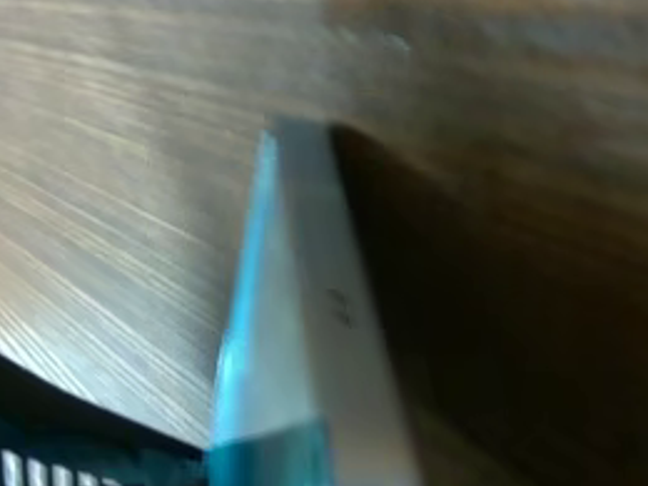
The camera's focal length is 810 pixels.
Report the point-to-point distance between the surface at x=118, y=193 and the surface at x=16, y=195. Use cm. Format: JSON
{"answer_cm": 8.1}
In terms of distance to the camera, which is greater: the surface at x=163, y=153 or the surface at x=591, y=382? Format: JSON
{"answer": "surface at x=163, y=153"}
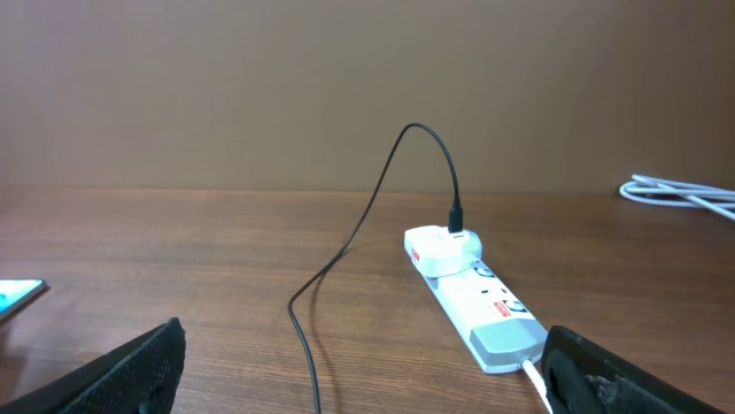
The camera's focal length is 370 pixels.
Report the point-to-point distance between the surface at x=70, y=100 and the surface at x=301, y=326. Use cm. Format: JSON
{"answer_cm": 61.1}
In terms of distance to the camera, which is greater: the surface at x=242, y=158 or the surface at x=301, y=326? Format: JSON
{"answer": "surface at x=242, y=158"}
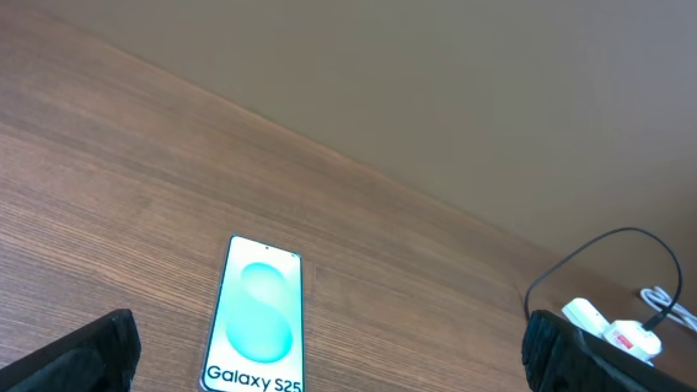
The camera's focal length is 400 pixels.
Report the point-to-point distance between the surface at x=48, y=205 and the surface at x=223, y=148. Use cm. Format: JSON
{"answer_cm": 21.0}
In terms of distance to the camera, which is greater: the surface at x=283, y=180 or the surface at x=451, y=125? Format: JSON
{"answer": "surface at x=451, y=125"}
